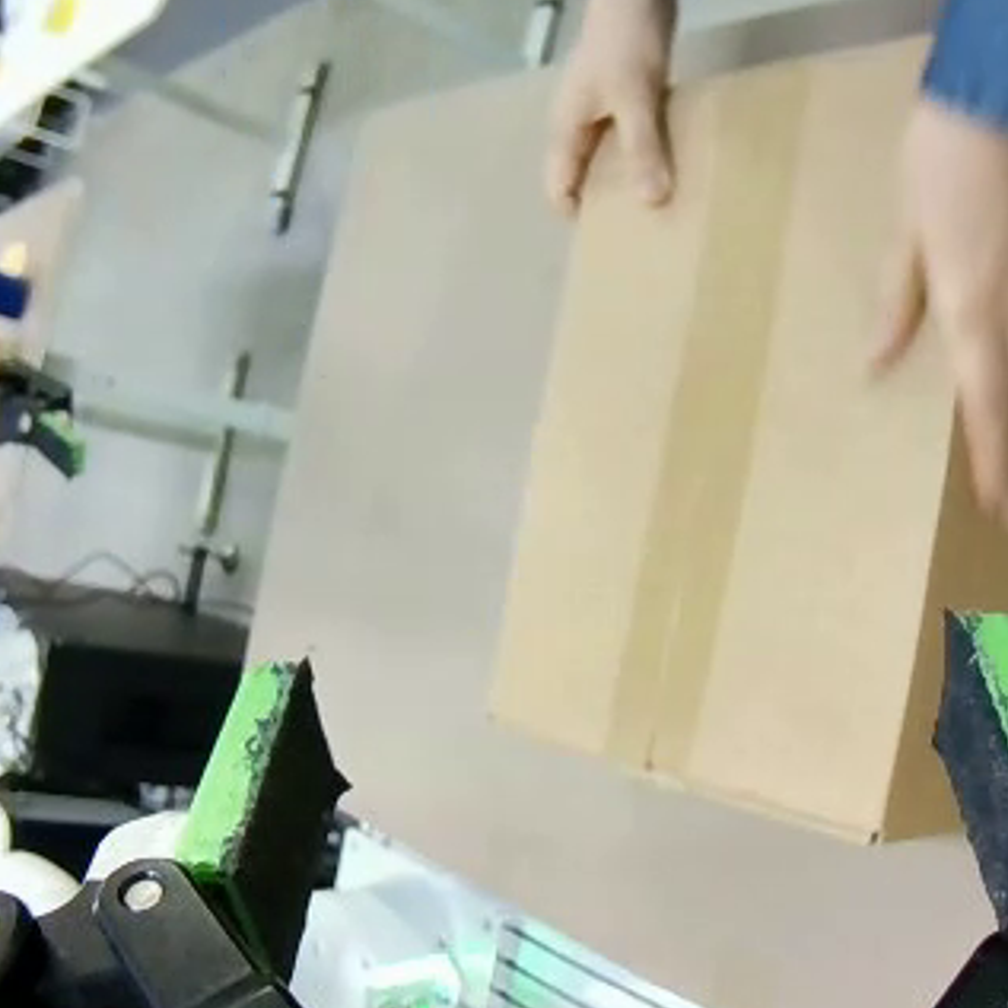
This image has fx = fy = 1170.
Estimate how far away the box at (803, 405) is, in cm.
53.2
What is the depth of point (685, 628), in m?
0.52
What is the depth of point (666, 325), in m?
0.58
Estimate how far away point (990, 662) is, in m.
0.12
